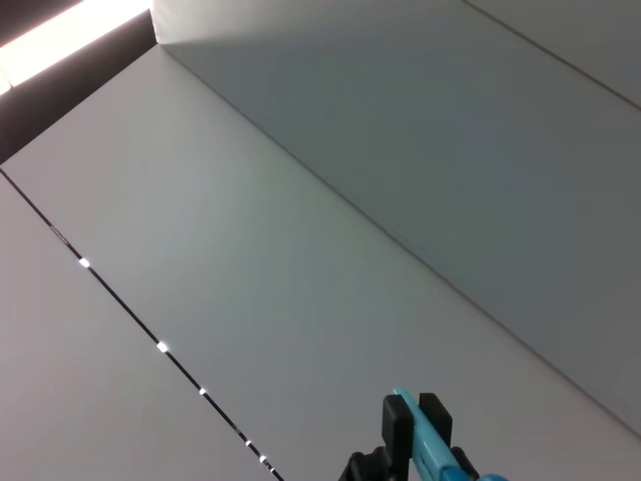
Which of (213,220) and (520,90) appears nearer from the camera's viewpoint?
(520,90)

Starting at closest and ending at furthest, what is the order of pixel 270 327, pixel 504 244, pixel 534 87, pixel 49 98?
pixel 534 87
pixel 504 244
pixel 270 327
pixel 49 98

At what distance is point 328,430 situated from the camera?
79.1 centimetres

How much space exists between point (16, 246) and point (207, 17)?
447 mm

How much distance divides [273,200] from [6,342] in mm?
426

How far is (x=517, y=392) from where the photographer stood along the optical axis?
0.799 metres

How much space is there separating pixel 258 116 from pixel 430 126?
37.4cm

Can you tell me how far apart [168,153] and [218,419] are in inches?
17.17

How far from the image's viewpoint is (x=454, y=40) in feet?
1.924

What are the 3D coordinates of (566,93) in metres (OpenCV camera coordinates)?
(0.208, -0.129, 0.532)

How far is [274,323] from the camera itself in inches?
33.72

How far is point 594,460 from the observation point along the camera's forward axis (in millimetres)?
759

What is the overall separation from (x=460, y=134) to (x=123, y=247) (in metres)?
0.534

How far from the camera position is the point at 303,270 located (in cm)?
89.0

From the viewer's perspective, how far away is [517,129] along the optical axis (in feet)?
1.961

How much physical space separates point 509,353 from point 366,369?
19.4 centimetres

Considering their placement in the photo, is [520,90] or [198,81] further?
[198,81]

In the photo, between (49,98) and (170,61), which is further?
(49,98)

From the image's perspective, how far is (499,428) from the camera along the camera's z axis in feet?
2.562

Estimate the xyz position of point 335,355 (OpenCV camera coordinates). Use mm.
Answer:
(11, 156, 832)

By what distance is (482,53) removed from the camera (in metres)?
0.572

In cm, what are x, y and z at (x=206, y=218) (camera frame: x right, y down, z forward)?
(-18.5, -3.5, 93.4)

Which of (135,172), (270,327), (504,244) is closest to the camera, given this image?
(504,244)
